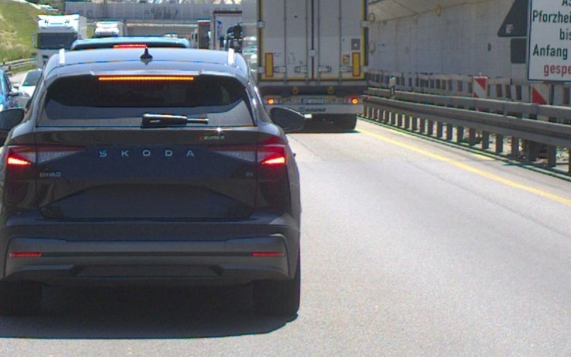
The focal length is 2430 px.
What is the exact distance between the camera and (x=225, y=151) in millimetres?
13422

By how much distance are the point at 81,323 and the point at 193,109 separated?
1466 millimetres

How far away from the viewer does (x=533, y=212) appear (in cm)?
2453

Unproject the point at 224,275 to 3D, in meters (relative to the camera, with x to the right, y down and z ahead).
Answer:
(-0.34, 0.54, 13.55)

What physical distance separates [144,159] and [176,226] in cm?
41

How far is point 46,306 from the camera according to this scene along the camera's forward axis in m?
14.0

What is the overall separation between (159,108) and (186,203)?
1.78 ft

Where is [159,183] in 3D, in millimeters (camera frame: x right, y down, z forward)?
(-693, 26, 13337)

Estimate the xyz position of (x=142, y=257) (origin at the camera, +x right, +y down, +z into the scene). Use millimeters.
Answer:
(-779, 430, 13301)

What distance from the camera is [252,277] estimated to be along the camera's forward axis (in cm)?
1350

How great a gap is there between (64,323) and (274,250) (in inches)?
54.7

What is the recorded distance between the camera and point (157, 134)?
13.5m

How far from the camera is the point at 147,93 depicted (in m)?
13.6

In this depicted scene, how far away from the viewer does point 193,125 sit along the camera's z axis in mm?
13348

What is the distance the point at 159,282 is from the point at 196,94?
1.09 meters

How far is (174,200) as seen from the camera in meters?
13.5

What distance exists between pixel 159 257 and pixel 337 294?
2.78 metres

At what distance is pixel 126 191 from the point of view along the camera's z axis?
13363mm
